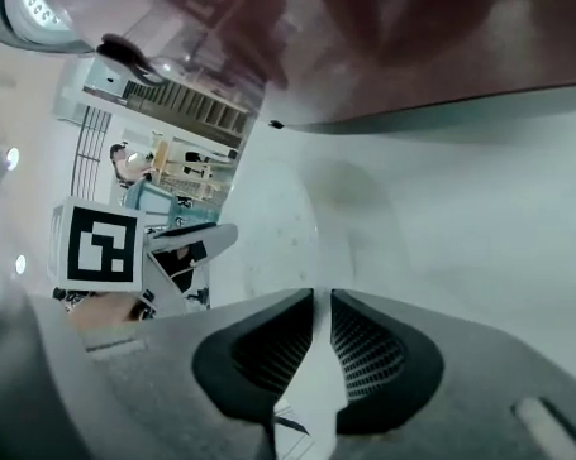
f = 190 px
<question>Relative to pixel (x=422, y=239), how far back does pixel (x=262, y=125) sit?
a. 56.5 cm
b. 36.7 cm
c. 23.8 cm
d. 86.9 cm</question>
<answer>c.</answer>
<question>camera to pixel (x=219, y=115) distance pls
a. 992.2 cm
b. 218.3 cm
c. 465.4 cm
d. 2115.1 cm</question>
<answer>b.</answer>
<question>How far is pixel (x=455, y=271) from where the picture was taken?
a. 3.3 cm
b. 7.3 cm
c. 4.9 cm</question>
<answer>b.</answer>
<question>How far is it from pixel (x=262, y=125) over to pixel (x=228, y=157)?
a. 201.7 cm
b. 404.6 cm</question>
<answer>a.</answer>
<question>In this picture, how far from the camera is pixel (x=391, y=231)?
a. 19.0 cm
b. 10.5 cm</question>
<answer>b.</answer>
